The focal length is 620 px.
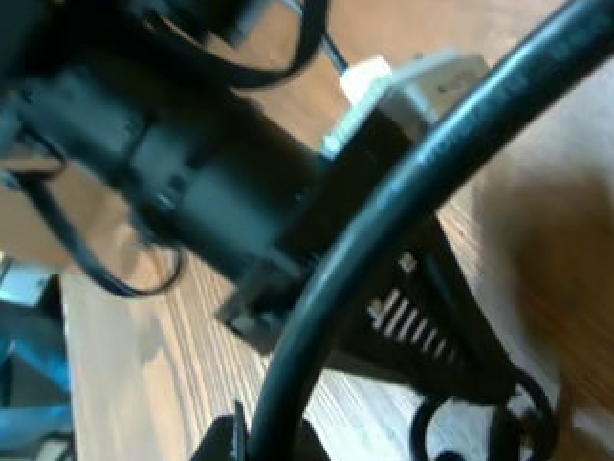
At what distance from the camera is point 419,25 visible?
0.365m

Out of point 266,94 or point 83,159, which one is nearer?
point 83,159

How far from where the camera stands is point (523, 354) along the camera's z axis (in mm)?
252

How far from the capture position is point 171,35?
211 millimetres

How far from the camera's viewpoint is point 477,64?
0.253 meters

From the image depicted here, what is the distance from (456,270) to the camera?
0.735 feet

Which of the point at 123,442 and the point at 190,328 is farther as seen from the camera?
the point at 123,442

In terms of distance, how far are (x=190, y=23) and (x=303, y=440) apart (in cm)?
16.7

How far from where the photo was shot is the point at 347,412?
32.0 centimetres

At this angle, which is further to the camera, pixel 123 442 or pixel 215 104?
pixel 123 442

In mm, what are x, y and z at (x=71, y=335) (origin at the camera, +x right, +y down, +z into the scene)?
(-277, 123, 713)

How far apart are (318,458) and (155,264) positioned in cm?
51.7

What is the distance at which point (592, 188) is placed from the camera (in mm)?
250

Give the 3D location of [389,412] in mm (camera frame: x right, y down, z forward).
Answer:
(38, 86, 298)

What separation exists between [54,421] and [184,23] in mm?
2196

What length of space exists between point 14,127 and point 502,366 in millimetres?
192

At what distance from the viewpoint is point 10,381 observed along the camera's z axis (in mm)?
2083

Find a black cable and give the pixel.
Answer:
[461, 127]
